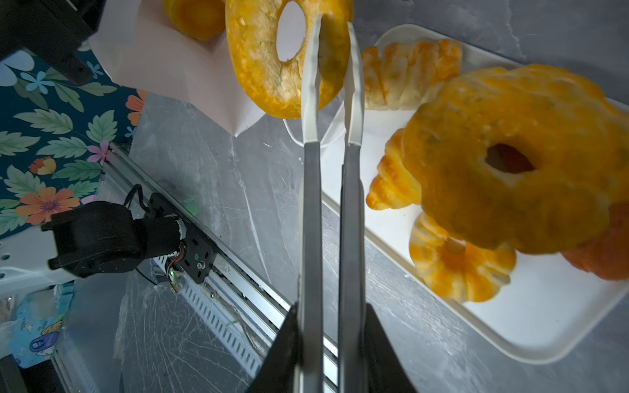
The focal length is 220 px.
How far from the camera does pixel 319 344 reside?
0.231ft

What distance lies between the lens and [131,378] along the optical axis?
1.479ft

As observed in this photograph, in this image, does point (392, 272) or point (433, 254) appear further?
point (392, 272)

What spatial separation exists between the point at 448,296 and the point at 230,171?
347mm

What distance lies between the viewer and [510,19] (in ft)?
0.74

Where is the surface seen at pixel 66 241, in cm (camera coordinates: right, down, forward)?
(-32.1, 5.9, 26.9)

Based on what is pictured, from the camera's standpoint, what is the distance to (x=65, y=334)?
22.44 inches

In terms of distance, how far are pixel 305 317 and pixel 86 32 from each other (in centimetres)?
22.3

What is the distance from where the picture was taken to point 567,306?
7.85 inches

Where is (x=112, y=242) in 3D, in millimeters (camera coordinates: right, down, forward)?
(-282, 63, 286)

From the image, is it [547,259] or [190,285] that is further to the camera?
[190,285]

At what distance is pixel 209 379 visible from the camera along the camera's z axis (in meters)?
0.36

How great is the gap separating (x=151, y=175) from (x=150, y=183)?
0.02 m

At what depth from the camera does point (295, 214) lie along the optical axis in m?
0.32

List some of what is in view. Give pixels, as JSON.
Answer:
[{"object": "ring bun", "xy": [259, 71]}]

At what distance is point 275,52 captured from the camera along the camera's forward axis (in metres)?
0.14

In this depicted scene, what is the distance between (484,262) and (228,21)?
0.836 ft

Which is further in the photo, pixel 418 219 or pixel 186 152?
pixel 186 152
